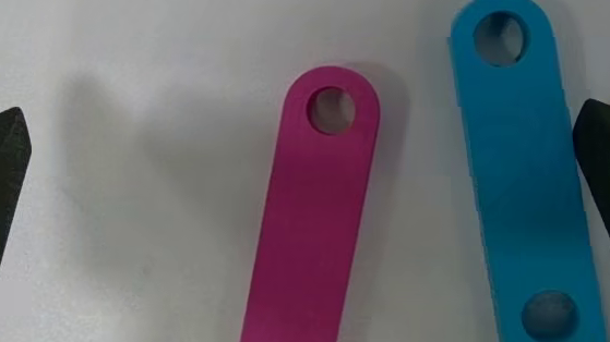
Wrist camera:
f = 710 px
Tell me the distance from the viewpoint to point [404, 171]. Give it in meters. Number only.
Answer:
0.139
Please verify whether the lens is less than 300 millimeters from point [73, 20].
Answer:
Yes.
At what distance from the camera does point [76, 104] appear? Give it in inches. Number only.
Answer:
5.6
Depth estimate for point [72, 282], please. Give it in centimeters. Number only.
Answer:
14.4
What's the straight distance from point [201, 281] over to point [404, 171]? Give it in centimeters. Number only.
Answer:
4.6
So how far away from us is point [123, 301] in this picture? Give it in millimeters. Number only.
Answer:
144
